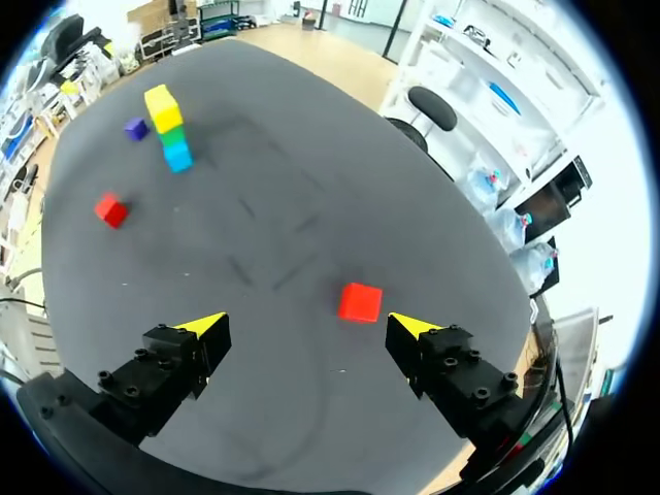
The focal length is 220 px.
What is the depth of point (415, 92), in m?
0.83
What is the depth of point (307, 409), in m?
0.16
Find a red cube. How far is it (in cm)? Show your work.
Location: (360, 303)
Opposite edges: (356, 322), (365, 284)
Size in pixels = sqrt((365 - 356)**2 + (322 - 284)**2) = 39 px
True size ~ 3.4 cm
Depth = focal length * true size / size in pixels = 220 * 3.4 / 39 = 19.2 cm
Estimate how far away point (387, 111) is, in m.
1.34
